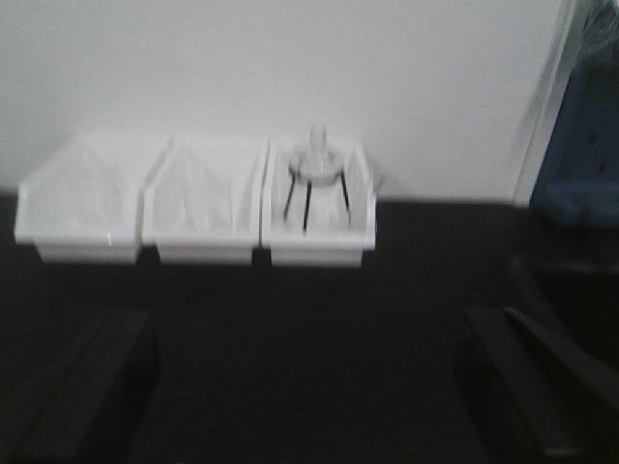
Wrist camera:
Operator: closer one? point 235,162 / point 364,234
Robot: Point 364,234 is nearer.
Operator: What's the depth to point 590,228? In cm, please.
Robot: I'd estimate 79.0 centimeters.
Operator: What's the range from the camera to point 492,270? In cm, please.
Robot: Depth: 69.7 centimeters.
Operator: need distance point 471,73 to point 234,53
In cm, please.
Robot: I get 37.0 centimeters.
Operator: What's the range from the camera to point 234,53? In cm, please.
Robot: Close to 73.0 centimeters.
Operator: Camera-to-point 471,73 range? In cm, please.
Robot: About 75.4 centimeters.
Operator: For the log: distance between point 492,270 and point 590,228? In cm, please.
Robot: My estimate is 22.3 centimeters.
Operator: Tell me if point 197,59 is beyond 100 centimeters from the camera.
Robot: No
